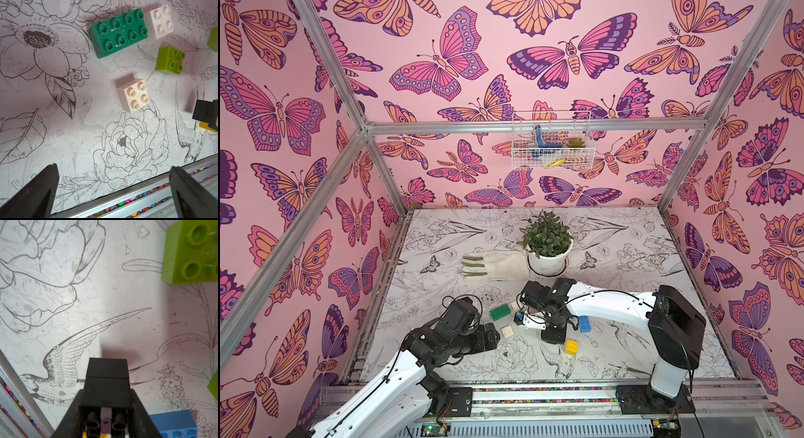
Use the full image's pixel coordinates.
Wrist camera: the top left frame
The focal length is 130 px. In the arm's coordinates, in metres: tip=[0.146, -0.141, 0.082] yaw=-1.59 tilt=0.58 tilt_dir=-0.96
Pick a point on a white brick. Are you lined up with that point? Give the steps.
White brick: pixel (161, 22)
Where the gripper would land: (87, 135)
Error right in the picture ≈ 0.092 m
Error up in the picture ≈ 0.131 m
Picture right, in the arm's axes = (cos(yaw), sin(yaw)) = (cos(-1.59), sin(-1.59)) = (-0.019, -1.000)
Picture up, in the arm's axes = (-sin(yaw), cos(yaw)) = (1.000, -0.019)
Move = error right × picture right + error up × picture up = 0.092 × (-0.019, -1.000) + 0.131 × (1.000, -0.019) = (0.129, -0.094) m
Target = tip + move = (0.146, -0.141) + (0.129, -0.094) = (0.275, -0.235) m
Distance to move = √(0.129² + (-0.094)²) = 0.160 m
Lined up (within 0.02 m)? 0.160 ≥ 0.02, so no
